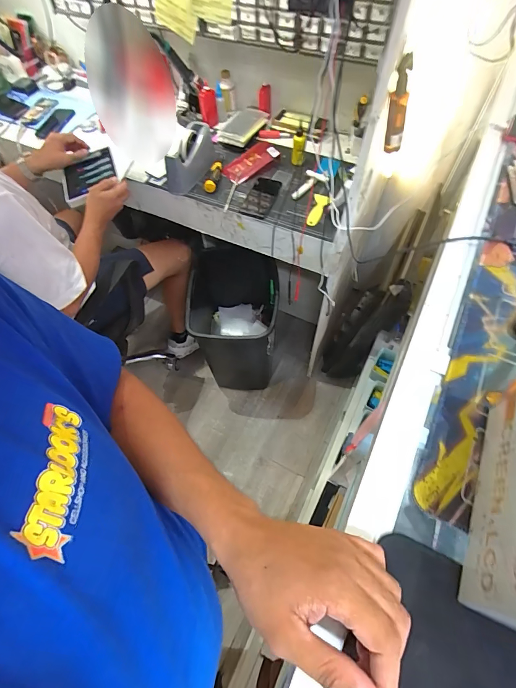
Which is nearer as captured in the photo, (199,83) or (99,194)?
(99,194)

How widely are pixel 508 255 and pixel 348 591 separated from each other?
448 mm

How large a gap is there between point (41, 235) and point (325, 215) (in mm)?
661

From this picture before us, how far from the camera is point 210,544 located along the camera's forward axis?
0.932 ft

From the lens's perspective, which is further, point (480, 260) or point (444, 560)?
point (480, 260)

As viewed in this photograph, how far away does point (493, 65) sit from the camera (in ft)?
2.858

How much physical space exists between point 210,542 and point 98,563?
0.105 m

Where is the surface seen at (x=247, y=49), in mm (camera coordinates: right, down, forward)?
(-29, -847, 996)

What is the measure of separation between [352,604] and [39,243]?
0.808m

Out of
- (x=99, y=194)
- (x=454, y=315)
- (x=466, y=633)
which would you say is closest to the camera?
(x=466, y=633)

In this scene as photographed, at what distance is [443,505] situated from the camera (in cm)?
31.2

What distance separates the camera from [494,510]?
273 millimetres

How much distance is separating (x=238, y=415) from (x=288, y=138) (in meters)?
1.019

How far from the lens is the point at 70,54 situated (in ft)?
4.356

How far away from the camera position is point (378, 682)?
21.5 cm

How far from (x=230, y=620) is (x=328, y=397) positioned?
814 mm

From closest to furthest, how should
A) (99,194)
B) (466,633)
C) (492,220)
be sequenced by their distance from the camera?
(466,633), (492,220), (99,194)

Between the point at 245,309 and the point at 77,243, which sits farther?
the point at 245,309

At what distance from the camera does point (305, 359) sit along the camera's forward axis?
150.4cm

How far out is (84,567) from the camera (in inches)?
7.57

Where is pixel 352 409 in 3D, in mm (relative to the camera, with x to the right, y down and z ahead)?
(329, 228, 1201)

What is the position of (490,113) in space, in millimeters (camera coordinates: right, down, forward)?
(602, -595, 896)

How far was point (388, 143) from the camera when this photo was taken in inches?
27.17
